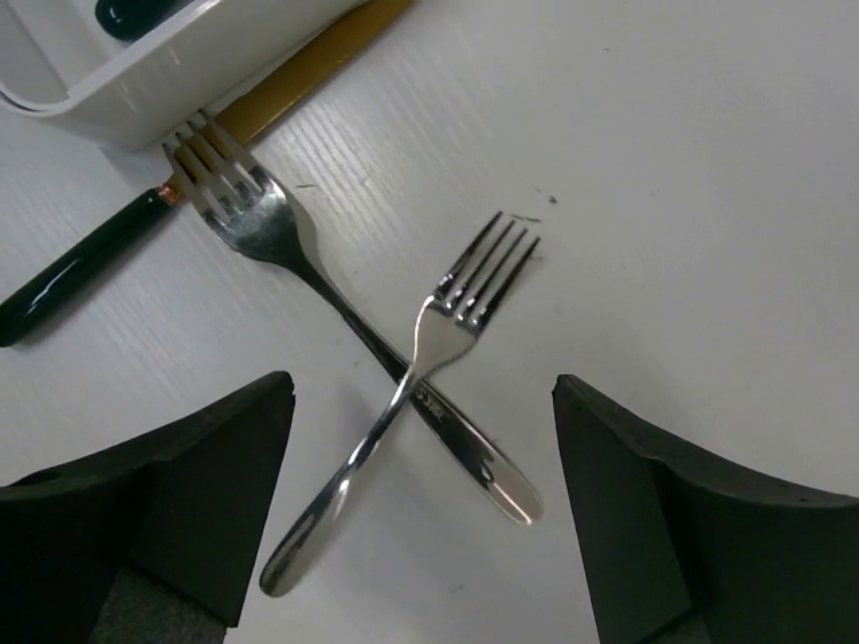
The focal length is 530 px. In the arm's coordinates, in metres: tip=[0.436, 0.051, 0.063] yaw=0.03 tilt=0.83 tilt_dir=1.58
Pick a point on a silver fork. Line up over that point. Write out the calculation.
Silver fork: pixel (461, 307)
Going straight down, the gripper lands at: (422, 366)
Offset right in the image ≈ 0.014 m
Offset up in the image ≈ 0.021 m
Image right, in the arm's axes = (cos(yaw), sin(yaw)) = (cos(0.03), sin(0.03)) = (1.000, 0.030)
Image up, in the arm's axes = (-sin(yaw), cos(yaw)) = (-0.030, 1.000)
Move = offset right · image right + offset up · image up = 0.014 · (1.000, 0.030) + 0.021 · (-0.030, 1.000) = (0.013, 0.021) m
Goal = tip + move = (0.436, 0.051) + (0.013, 0.021) = (0.449, 0.072) m
Length of the move = √(0.013² + 0.021²) = 0.025 m
Lined up before the move (within 0.02 m)? 0.025 ≥ 0.02, so no
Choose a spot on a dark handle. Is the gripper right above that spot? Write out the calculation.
Dark handle: pixel (73, 271)
Going straight down, the gripper lands at: (422, 366)
Offset right in the image ≈ -0.124 m
Offset up in the image ≈ 0.034 m
Image right, in the arm's axes = (cos(yaw), sin(yaw)) = (cos(0.03), sin(0.03)) = (1.000, 0.030)
Image up, in the arm's axes = (-sin(yaw), cos(yaw)) = (-0.030, 1.000)
Move = offset right · image right + offset up · image up = -0.124 · (1.000, 0.030) + 0.034 · (-0.030, 1.000) = (-0.125, 0.030) m
Goal = tip + move = (0.436, 0.051) + (-0.125, 0.030) = (0.311, 0.081) m
Length of the move = √((-0.125)² + 0.030²) = 0.129 m
Lined up (within 0.02 m)? 0.129 ≥ 0.02, so no
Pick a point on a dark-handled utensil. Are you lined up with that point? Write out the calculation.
Dark-handled utensil: pixel (251, 113)
Going straight down, the gripper lands at: (422, 366)
Offset right in the image ≈ -0.061 m
Offset up in the image ≈ 0.090 m
Image right, in the arm's axes = (cos(yaw), sin(yaw)) = (cos(0.03), sin(0.03)) = (1.000, 0.030)
Image up, in the arm's axes = (-sin(yaw), cos(yaw)) = (-0.030, 1.000)
Move = offset right · image right + offset up · image up = -0.061 · (1.000, 0.030) + 0.090 · (-0.030, 1.000) = (-0.064, 0.088) m
Goal = tip + move = (0.436, 0.051) + (-0.064, 0.088) = (0.372, 0.139) m
Length of the move = √((-0.064)² + 0.088²) = 0.109 m
Lined up (within 0.02 m)? 0.109 ≥ 0.02, so no
